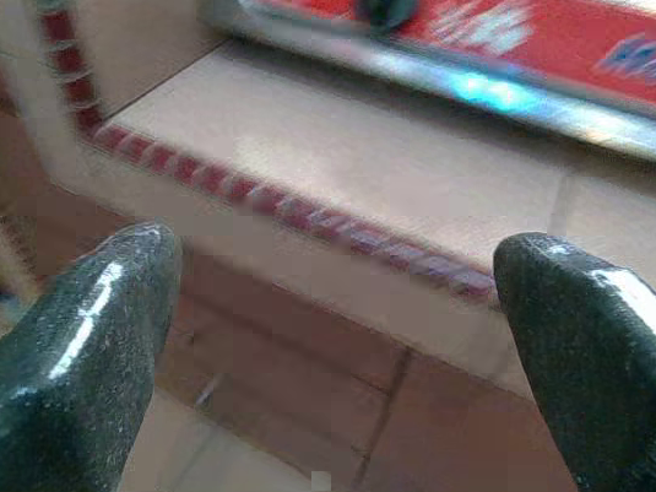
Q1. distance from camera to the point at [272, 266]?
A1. 32.0 centimeters

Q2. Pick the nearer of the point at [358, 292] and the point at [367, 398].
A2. The point at [358, 292]

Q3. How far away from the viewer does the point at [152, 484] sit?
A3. 82.0 centimeters

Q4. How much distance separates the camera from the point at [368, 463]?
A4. 65.1 centimeters

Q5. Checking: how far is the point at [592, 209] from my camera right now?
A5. 27.8 centimeters

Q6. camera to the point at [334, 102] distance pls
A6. 34.4 centimeters

